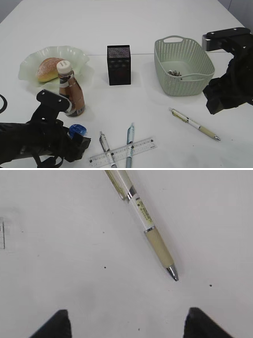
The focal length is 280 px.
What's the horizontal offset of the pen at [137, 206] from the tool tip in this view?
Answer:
1.3 centimetres right.
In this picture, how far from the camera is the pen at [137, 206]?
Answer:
24.6 centimetres.
